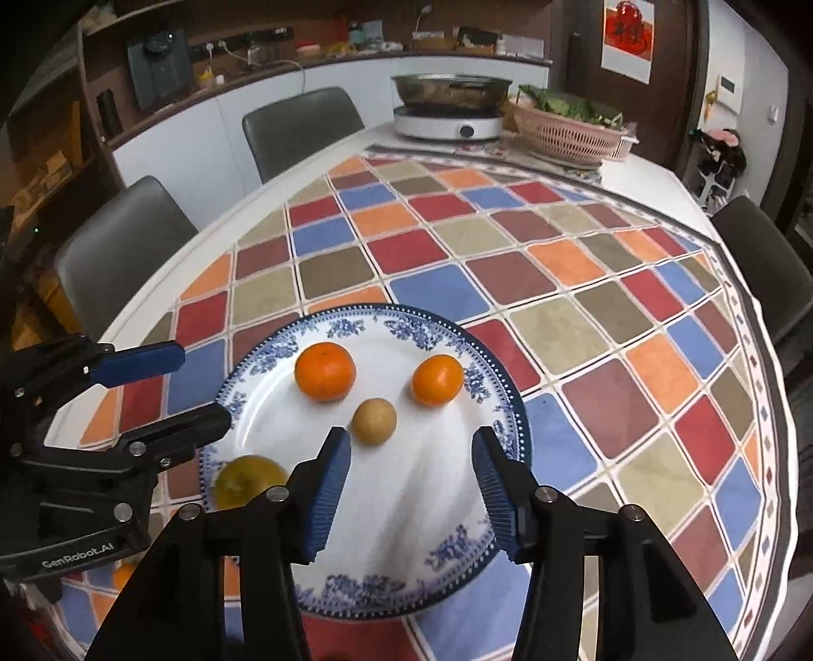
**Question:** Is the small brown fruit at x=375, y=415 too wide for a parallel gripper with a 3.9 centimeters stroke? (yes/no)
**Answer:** No

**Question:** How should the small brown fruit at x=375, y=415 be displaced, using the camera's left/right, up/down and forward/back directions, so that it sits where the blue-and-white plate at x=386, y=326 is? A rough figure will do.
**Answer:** 0 centimeters right, 6 centimeters up, 6 centimeters forward

